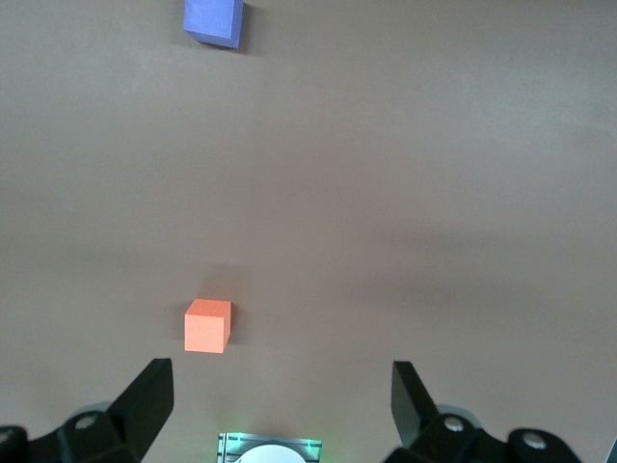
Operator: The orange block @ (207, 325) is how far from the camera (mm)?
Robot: Around 571 mm.
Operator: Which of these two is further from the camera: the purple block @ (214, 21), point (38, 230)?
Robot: Point (38, 230) is more distant.
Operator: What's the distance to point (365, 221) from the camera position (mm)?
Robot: Estimated at 596 mm.
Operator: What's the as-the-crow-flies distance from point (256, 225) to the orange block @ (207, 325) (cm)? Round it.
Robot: Looks like 17 cm.
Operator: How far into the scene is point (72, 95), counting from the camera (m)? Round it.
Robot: 0.53 m or so.
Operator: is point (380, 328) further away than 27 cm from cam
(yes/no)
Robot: yes
